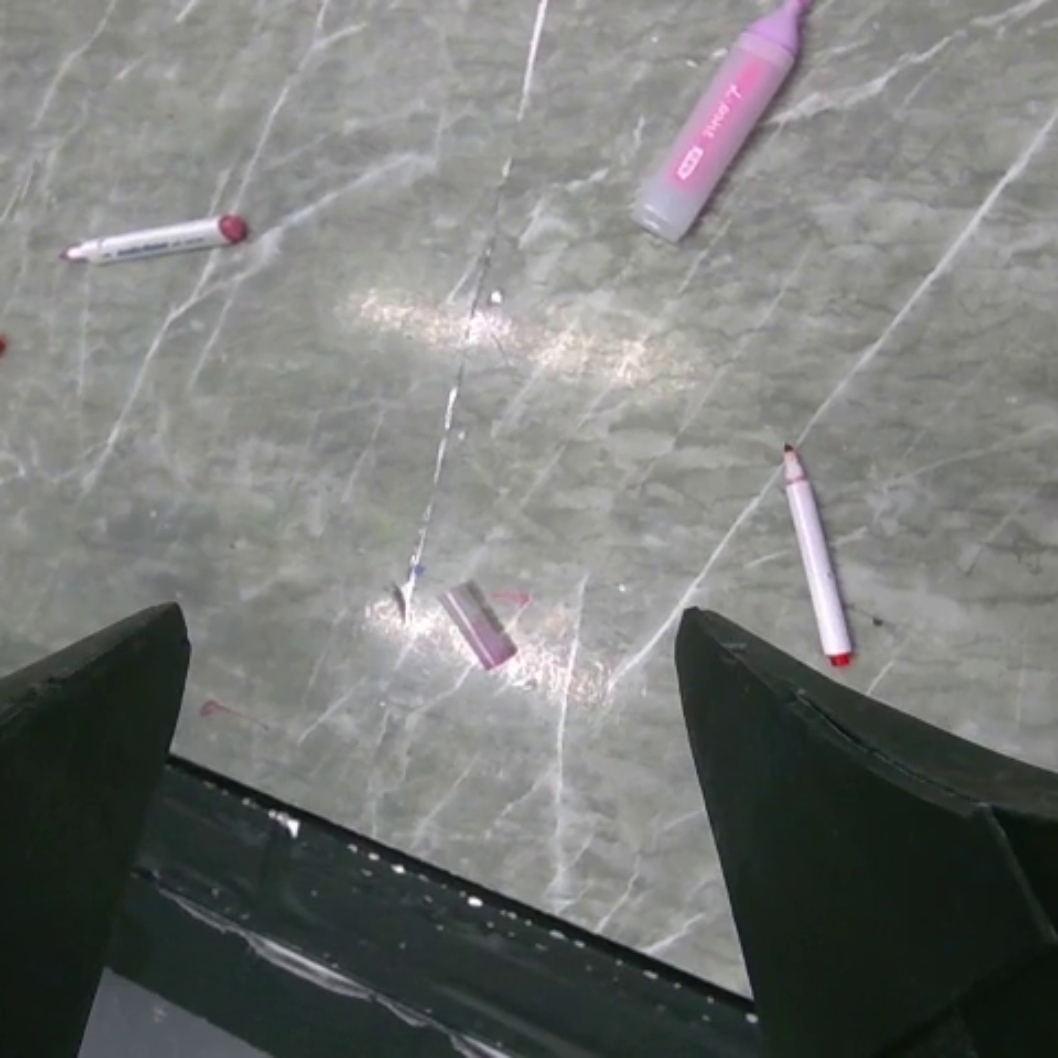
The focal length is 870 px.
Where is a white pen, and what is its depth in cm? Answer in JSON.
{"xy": [834, 638], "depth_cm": 32.5}
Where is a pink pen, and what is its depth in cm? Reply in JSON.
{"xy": [757, 67], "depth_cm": 32.5}
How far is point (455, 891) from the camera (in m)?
0.39
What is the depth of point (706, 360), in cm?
34.7
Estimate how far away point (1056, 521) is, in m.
0.30
